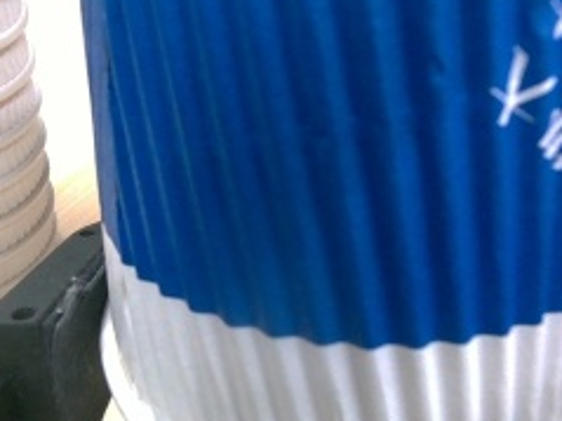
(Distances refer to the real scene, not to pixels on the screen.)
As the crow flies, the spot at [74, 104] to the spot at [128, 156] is 297 mm.
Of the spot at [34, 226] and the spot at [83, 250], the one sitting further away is the spot at [34, 226].
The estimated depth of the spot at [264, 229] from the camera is 49 mm.
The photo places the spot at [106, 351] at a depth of 72 mm.
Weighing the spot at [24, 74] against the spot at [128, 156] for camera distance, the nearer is the spot at [128, 156].
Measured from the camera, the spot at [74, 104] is 321 mm away.
